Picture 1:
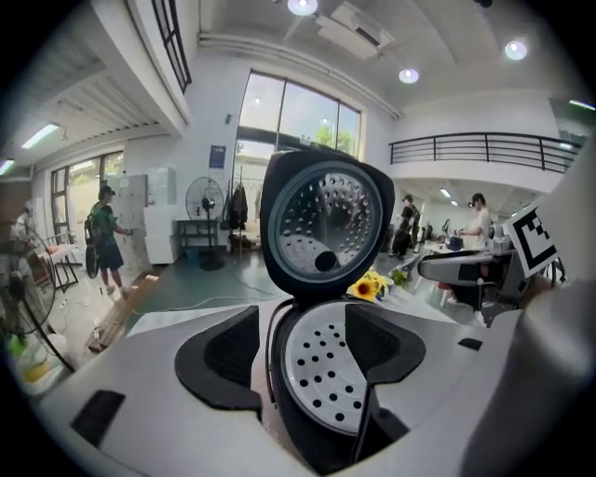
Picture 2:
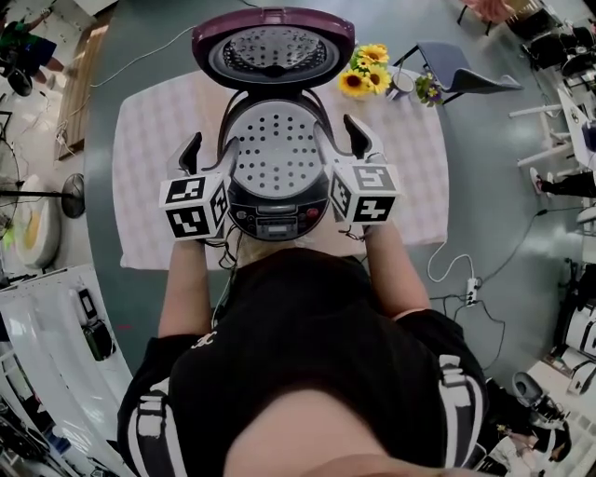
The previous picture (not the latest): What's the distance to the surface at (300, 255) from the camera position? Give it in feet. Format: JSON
{"result_ft": 0.8}
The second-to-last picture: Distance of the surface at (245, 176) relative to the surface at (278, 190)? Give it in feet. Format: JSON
{"result_ft": 10.3}
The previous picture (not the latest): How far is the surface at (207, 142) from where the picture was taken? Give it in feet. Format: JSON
{"result_ft": 6.9}
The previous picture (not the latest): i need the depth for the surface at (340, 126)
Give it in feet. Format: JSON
{"result_ft": 11.3}
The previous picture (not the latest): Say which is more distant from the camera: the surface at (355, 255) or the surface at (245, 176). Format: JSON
{"result": "surface at (245, 176)"}
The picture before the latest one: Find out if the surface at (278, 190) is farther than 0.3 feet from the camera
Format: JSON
{"result": true}
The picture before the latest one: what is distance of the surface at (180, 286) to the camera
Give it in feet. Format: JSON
{"result_ft": 4.9}
